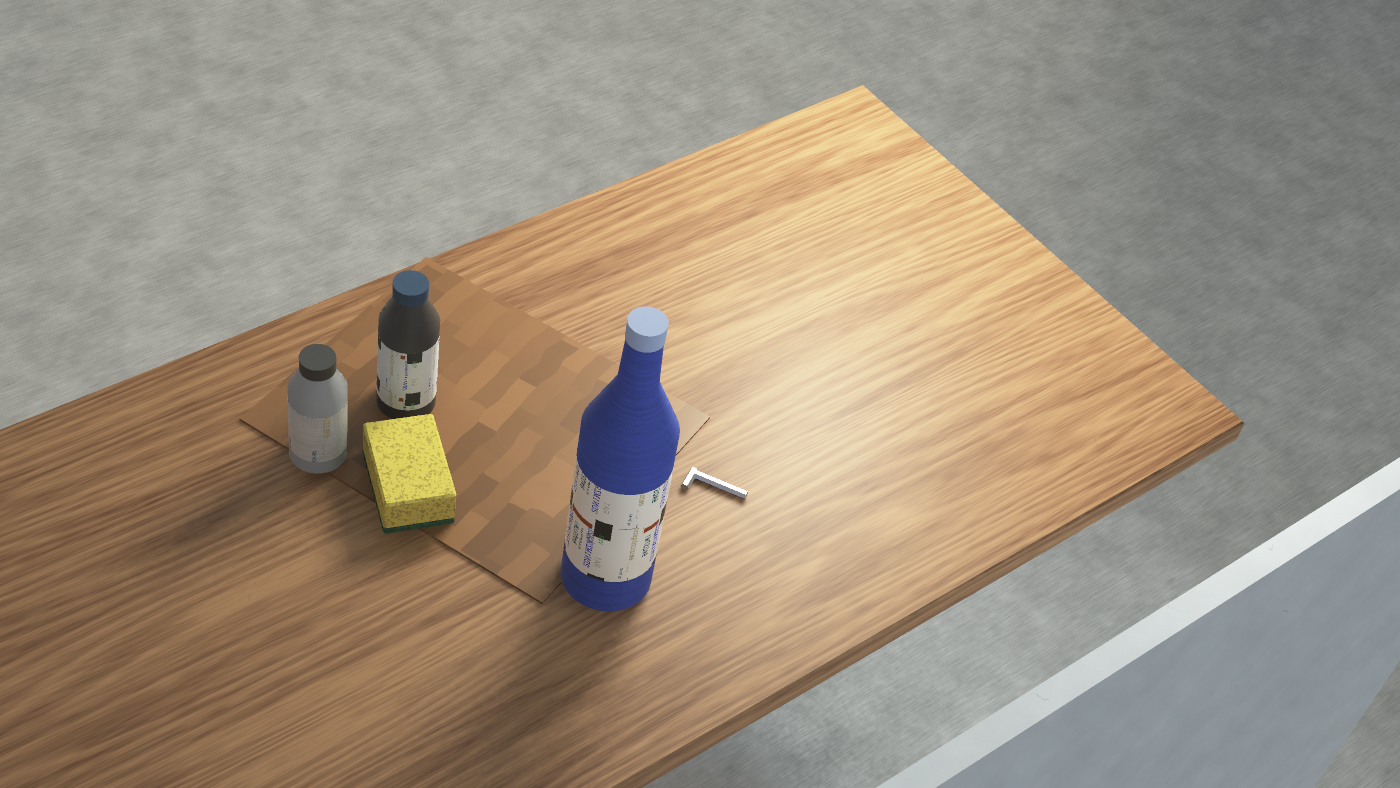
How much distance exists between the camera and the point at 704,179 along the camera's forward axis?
2.023 m

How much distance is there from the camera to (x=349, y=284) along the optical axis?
280.4cm

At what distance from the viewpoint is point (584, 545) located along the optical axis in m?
1.591

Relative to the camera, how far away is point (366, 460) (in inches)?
67.02

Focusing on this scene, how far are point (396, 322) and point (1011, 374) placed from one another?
1.940 feet

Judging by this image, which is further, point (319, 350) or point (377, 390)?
point (377, 390)

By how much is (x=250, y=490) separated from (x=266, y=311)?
110.8cm

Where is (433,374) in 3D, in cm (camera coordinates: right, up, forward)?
(-22.9, 1.7, 172.7)

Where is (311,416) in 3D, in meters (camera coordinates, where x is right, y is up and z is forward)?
(-0.318, -0.018, 1.645)

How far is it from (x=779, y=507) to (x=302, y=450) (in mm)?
410

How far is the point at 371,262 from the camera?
283.9 cm

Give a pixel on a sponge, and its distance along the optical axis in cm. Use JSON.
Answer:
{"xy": [408, 473], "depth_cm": 166.3}

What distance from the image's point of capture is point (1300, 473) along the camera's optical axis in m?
2.806

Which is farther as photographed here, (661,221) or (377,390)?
(661,221)

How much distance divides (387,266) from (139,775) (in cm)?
142.9

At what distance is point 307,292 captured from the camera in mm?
2783

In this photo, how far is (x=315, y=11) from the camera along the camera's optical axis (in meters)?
3.202

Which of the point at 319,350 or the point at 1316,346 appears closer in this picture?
the point at 319,350
